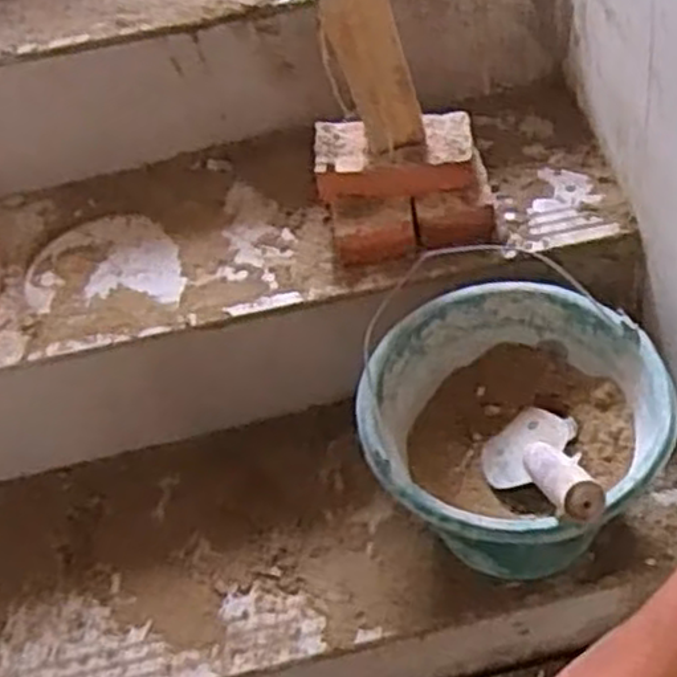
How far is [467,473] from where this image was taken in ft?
2.828

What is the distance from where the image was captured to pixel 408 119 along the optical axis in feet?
2.886

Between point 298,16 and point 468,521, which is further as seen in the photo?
point 298,16

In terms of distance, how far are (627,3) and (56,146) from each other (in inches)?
24.79

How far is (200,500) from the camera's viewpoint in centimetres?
98.2

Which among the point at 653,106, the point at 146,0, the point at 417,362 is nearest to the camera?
the point at 653,106

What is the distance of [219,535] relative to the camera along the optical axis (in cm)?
95.0

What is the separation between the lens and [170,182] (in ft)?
3.574

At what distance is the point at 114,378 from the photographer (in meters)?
0.972

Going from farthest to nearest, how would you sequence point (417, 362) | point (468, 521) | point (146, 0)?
point (146, 0) → point (417, 362) → point (468, 521)

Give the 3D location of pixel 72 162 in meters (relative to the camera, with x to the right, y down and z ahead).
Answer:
(-0.294, -0.199, 1.064)

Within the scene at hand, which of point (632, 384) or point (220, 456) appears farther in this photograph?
point (220, 456)

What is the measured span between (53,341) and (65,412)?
8.9cm

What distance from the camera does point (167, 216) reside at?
3.411 feet

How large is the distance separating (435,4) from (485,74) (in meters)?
0.113

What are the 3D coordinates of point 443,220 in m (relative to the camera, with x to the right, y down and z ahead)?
(0.105, -0.118, 0.907)

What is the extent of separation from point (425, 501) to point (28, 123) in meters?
0.620

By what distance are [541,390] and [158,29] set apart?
55.3cm

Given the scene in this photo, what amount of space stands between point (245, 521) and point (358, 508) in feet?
0.368

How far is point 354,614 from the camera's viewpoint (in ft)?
2.856

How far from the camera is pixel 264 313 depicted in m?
0.922

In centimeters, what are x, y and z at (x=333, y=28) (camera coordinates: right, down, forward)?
(-0.4, -27.3, 80.3)
